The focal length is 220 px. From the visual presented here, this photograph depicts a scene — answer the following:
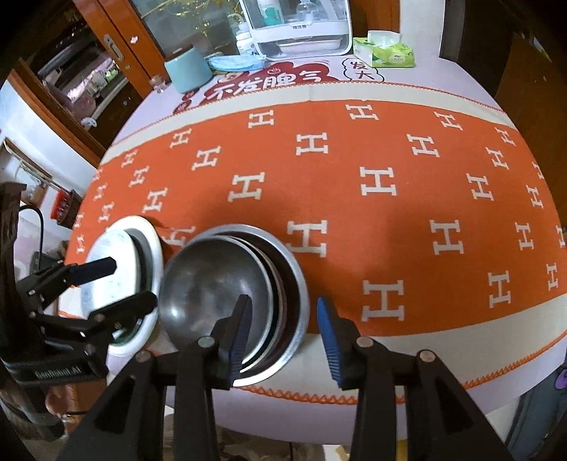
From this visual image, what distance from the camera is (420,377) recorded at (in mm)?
53

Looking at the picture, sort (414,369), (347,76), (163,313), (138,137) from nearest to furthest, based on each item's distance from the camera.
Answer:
(414,369), (163,313), (347,76), (138,137)

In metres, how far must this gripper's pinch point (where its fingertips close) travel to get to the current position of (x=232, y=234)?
0.101

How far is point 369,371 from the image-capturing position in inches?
2.38

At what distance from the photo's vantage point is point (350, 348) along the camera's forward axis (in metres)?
0.076

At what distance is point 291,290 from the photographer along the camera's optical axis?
0.568ft

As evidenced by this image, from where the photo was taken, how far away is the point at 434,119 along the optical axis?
26.8 centimetres

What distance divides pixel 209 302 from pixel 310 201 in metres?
0.163

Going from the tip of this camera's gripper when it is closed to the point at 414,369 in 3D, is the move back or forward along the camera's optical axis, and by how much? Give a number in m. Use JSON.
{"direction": "back", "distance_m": 0.068}

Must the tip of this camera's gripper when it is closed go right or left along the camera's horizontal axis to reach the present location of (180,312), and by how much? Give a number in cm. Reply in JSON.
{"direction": "left", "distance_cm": 8.9}

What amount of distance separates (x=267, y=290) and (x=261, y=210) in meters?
0.136

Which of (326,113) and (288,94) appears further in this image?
(288,94)

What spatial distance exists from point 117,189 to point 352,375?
528mm

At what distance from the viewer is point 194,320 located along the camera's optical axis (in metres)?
0.160

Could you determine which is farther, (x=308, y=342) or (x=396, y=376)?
(x=308, y=342)

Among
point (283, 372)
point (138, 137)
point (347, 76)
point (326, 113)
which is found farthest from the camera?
point (138, 137)

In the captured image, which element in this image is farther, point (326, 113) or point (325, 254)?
point (326, 113)

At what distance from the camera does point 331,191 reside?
256mm

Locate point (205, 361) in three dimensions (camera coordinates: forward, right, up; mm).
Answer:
(67, -29, -43)

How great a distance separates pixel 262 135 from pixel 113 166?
1.414 ft

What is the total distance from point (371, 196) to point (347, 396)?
0.226m

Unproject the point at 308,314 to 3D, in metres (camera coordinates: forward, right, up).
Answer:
(0.167, 0.019, -0.057)

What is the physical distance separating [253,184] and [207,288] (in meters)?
0.166

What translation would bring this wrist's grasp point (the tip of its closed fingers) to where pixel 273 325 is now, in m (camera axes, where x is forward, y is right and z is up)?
(0.019, -0.009, -0.023)

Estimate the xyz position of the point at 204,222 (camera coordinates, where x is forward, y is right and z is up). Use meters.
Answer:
(0.278, -0.108, 0.029)

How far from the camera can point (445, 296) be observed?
0.184 m

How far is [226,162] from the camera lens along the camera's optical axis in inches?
12.18
